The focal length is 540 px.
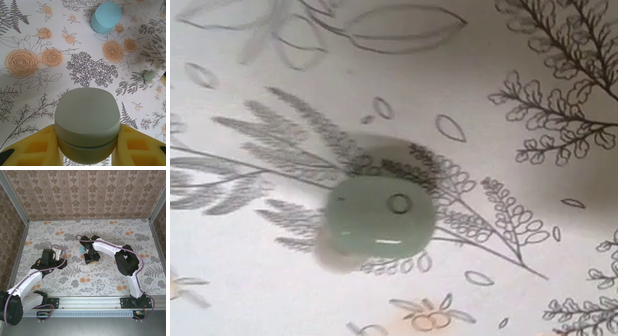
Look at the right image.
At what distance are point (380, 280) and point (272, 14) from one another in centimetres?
6.2

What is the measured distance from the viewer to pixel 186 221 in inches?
4.78

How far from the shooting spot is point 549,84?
0.095 metres

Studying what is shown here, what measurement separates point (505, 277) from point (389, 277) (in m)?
0.026

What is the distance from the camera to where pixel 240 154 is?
11.1 cm

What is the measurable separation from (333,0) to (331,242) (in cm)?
5.2

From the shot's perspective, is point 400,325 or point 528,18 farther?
point 400,325

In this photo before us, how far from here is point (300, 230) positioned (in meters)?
0.119

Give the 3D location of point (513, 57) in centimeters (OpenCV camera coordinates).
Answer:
(2.1, -1.9, 9.4)

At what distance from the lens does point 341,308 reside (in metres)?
0.129

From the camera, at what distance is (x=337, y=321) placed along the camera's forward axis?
131 mm

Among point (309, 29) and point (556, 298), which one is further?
point (556, 298)

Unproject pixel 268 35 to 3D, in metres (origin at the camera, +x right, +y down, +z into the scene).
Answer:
(-0.022, -0.024, 0.098)

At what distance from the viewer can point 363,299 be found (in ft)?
0.415

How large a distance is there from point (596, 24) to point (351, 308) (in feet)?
0.270

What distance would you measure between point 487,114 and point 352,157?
2.8 cm

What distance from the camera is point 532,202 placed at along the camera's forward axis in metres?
0.108

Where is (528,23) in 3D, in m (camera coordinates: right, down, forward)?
(0.023, -0.025, 0.091)

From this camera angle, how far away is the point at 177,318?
0.137m

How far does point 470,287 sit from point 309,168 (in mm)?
45

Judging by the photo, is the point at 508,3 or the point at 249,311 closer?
the point at 508,3
